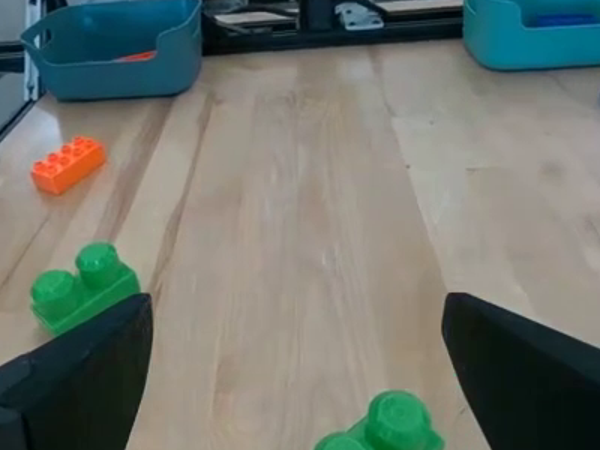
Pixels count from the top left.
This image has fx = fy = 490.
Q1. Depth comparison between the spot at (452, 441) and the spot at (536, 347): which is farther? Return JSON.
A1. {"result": "spot at (452, 441)"}

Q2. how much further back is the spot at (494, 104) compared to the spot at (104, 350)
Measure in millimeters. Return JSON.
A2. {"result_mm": 421}

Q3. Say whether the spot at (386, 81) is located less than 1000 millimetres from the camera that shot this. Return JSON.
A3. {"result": true}

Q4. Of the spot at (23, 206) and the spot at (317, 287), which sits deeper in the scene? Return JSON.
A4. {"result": "spot at (23, 206)"}

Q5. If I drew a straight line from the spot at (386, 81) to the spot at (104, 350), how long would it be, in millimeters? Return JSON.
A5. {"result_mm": 523}

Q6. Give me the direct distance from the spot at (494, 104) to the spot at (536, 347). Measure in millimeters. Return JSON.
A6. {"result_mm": 464}

